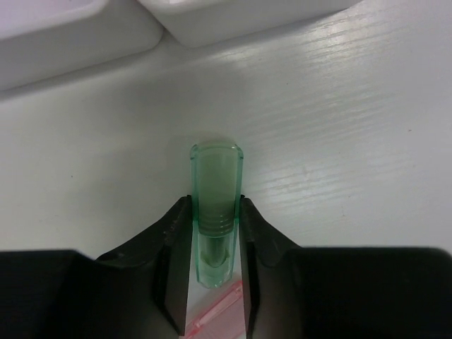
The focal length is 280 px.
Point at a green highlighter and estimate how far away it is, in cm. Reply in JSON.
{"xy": [217, 160], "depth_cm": 13.6}
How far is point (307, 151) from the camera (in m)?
0.146
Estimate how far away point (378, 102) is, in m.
0.141
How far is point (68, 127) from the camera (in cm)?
13.5
